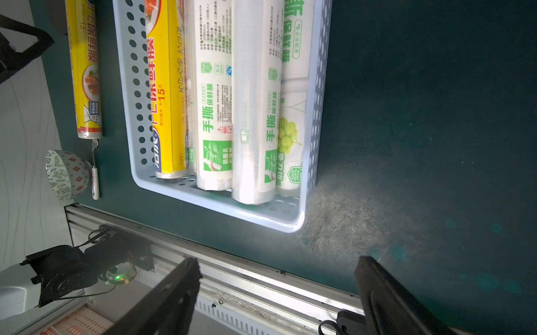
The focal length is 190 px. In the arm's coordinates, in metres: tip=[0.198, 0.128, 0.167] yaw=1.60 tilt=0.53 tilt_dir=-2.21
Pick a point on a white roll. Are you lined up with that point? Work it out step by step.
White roll: at (258, 15)
Going straight down, the gripper lands at: (329, 190)
Offset right in the image ≈ -0.051 m
Offset up in the image ≈ 0.157 m
Image right, in the arm's axes = (cos(yaw), sin(yaw)) = (cos(1.60), sin(1.60)) = (-0.029, 1.000)
Image up, in the arm's axes = (-sin(yaw), cos(yaw)) = (-1.000, -0.029)
Move = offset right * image right + offset up * image up = -0.051 * (-0.029, 1.000) + 0.157 * (-1.000, -0.029) = (-0.156, -0.056) m
Goal = tip + move = (0.198, 0.128) + (-0.156, -0.056) = (0.042, 0.072) m
Distance to move = sqrt((-0.156)^2 + (-0.056)^2) = 0.166 m
Lined up (within 0.02 m)? 0.166 >= 0.02, so no
